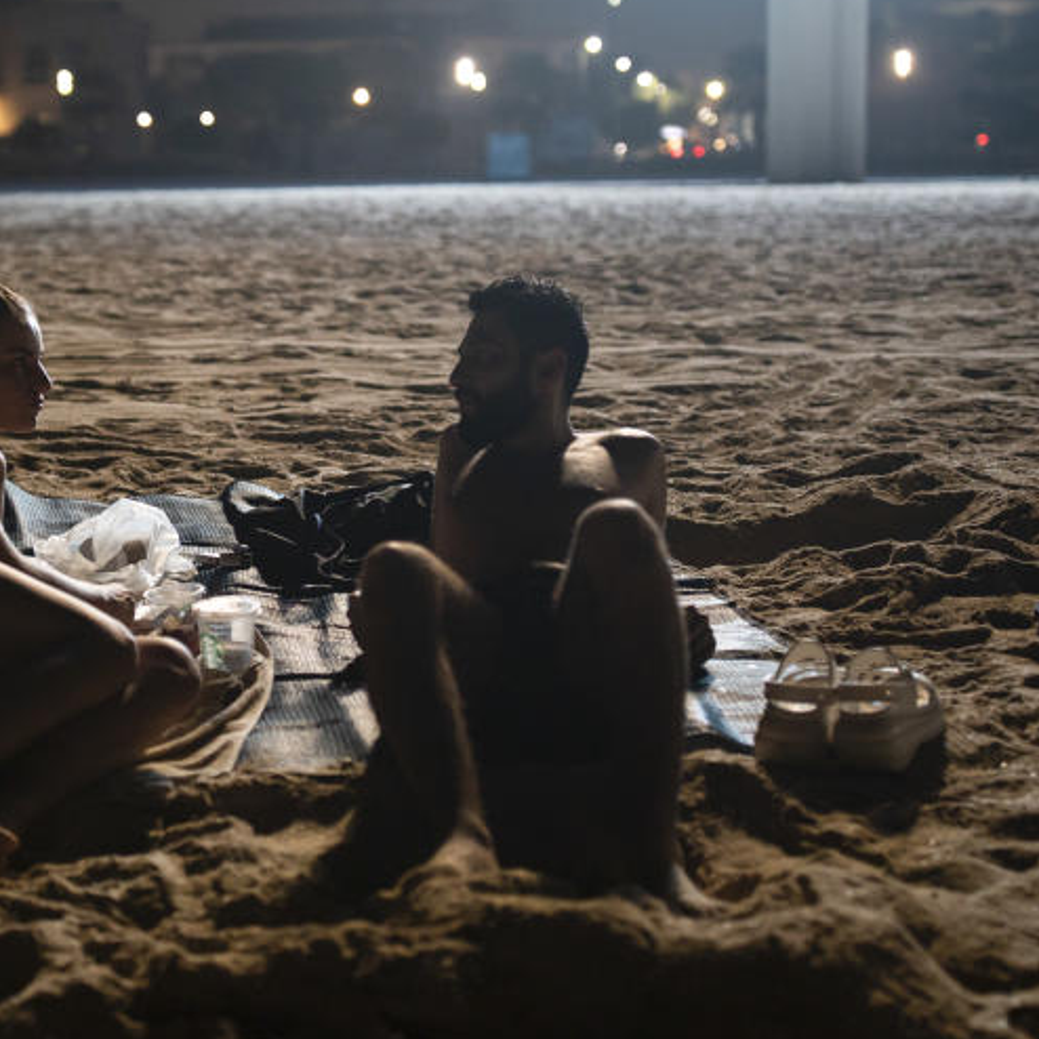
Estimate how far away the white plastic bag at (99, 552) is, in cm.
448.0
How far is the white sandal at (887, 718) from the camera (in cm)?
336.1
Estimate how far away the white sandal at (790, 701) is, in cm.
340.8
